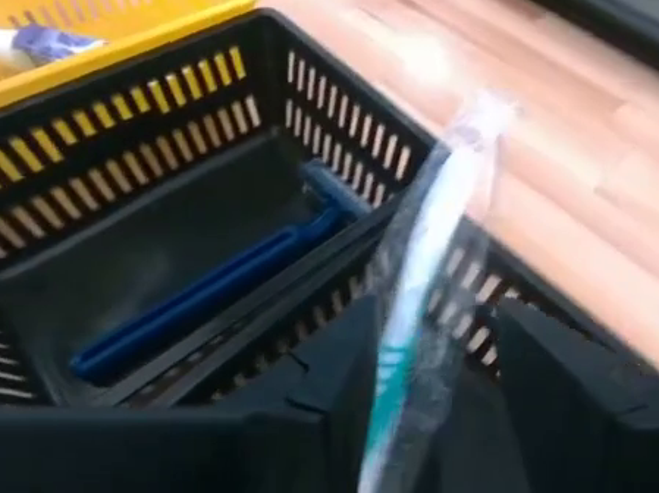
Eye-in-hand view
how far is the toothpaste tube at 21,43 away from the gripper tips
Approx. 0.235 m
